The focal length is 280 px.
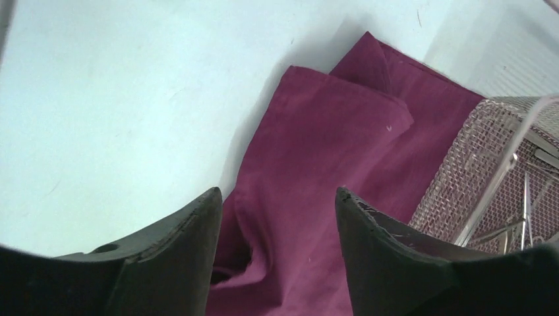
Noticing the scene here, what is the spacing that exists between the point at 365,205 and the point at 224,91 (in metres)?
0.159

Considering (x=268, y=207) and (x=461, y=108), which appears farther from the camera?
(x=461, y=108)

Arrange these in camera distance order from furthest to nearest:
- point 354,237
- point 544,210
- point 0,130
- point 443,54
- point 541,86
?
point 544,210, point 541,86, point 443,54, point 0,130, point 354,237

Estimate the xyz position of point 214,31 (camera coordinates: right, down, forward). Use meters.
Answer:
(-0.051, -0.098, 0.216)

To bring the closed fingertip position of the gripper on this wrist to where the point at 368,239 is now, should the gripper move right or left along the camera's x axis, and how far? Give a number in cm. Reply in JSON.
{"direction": "right", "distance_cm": 3.0}

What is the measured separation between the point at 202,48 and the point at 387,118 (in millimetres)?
156

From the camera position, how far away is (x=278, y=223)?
253 mm

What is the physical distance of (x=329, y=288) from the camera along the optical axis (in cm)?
31.2

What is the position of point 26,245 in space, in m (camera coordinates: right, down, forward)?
(-0.205, 0.070, 0.227)

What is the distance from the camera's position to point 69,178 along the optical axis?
22.1 cm

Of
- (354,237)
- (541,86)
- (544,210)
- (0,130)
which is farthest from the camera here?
(544,210)

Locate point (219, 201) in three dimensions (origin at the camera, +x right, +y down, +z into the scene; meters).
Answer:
(-0.030, 0.021, 0.140)

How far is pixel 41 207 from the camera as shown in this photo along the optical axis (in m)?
0.222

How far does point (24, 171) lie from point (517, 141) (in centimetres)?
39.9

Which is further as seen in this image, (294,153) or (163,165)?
(294,153)

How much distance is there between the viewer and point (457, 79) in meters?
0.281

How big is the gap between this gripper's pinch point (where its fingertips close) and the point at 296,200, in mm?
105

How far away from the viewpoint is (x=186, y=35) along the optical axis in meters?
0.212

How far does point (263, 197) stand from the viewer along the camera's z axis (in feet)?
0.850

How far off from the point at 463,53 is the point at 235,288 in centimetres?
31.7

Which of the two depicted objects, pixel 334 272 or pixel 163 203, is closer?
pixel 163 203

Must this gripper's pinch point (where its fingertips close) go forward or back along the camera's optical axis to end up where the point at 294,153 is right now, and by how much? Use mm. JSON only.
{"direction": "forward", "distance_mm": 106}

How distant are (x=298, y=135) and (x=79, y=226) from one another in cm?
19.9

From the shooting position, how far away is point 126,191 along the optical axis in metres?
0.233

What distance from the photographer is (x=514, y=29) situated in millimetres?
279

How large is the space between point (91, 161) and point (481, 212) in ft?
1.098

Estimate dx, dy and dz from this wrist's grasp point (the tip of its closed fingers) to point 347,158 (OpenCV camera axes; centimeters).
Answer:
(5.9, -1.8, 9.4)
